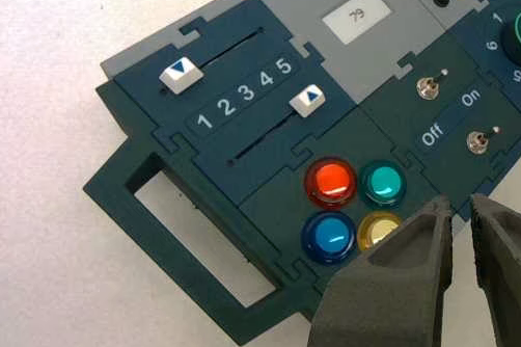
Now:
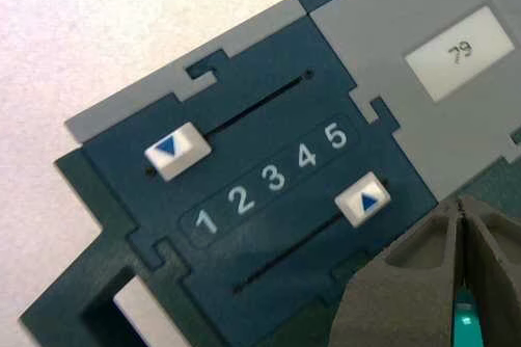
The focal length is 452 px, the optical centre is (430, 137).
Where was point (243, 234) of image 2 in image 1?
[230, 128]
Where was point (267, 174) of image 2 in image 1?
[241, 90]
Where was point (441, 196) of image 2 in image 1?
[358, 102]
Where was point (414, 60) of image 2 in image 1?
[328, 21]
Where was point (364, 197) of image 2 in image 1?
[309, 93]
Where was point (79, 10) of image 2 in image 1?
[63, 23]
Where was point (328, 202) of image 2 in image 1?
[284, 106]
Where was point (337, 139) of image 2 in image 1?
[285, 68]
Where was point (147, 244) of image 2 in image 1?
[166, 137]
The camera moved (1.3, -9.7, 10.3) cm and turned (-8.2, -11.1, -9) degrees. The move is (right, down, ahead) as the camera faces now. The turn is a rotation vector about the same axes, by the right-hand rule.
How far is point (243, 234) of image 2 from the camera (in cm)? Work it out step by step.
Match in image 1: (230, 128)
Lens distortion: small
With the camera's turn undone = (230, 128) rotated by (8.2, 11.1, 9) degrees = (333, 42)
Shift in y = 42 - 234 = -192 px
Pixels from centre = 42 - 137 = -95 px
Depth = (focal length * move down - pixels from centre * move ahead) / shift = (452 * (-9.7) - (-95) * 10.3) / (-192) = (-4384.4 - (-978.5)) / (-192) = -3405.9 / (-192) = 17.7 cm
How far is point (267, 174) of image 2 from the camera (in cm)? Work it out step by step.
Match in image 1: (241, 90)
Lens distortion: small
With the camera's turn undone = (241, 90) rotated by (8.2, 11.1, 9) degrees = (347, 6)
Shift in y = 6 - 174 = -168 px
Pixels from centre = 6 - 137 = -131 px
Depth = (focal length * move down - pixels from centre * move ahead) / shift = (452 * (-9.7) - (-131) * 10.3) / (-168) = (-4384.4 - (-1349.3)) / (-168) = -3035.1 / (-168) = 18.1 cm
